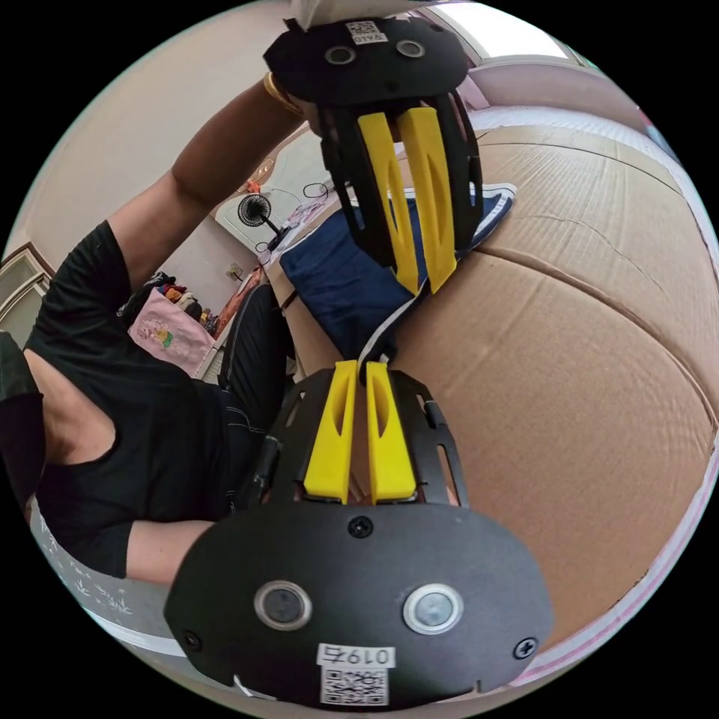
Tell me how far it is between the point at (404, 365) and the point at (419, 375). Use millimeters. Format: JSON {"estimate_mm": 36}
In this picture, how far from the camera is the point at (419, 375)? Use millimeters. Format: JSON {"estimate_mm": 322}
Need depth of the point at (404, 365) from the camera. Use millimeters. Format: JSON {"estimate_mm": 347}
